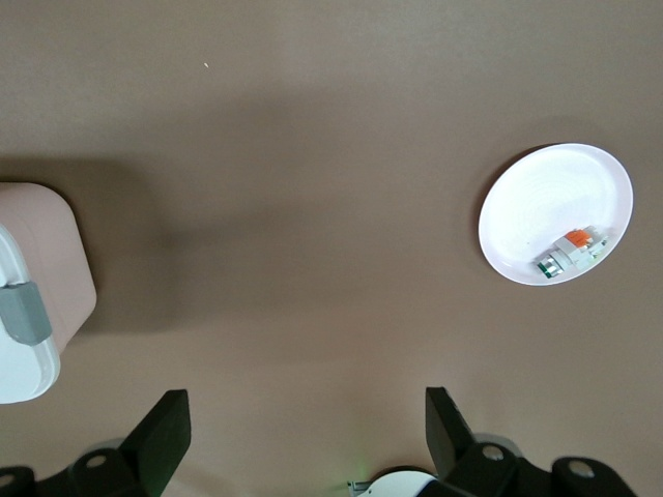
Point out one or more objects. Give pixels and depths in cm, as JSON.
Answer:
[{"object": "box", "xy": [26, 268], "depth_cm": 37.7}, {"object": "pale plate", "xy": [549, 198], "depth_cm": 49.5}]

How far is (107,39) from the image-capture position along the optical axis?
427mm

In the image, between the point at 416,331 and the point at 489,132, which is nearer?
the point at 489,132

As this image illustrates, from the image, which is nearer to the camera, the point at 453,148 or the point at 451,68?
the point at 451,68

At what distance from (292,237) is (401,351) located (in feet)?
0.79

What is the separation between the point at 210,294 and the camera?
1.832 feet

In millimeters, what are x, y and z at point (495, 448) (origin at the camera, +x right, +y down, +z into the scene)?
(42, 52, 104)

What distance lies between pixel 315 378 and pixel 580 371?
409 mm

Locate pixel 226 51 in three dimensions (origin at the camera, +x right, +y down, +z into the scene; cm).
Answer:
(-11.7, -21.6, 43.2)

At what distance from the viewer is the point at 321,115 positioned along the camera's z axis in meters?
0.46

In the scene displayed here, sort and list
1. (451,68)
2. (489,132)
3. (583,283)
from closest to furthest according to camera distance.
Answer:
(451,68) → (489,132) → (583,283)

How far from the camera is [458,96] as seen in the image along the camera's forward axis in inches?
17.72

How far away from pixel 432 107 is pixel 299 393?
1.509 ft

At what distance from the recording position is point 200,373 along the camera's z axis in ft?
2.02

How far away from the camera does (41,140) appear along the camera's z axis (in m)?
0.47

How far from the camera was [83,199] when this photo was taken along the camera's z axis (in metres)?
0.50

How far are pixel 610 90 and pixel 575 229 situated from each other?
16.6cm

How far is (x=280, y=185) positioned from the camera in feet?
1.62
